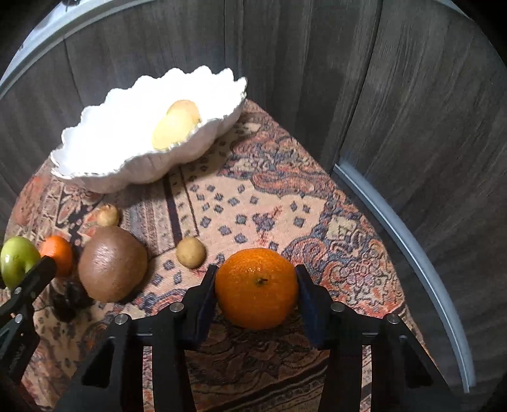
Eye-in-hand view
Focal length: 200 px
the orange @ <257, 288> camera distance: 87 millimetres
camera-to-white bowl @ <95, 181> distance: 125 millimetres
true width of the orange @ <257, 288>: 43 millimetres
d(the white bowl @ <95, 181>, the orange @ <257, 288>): 158 millimetres
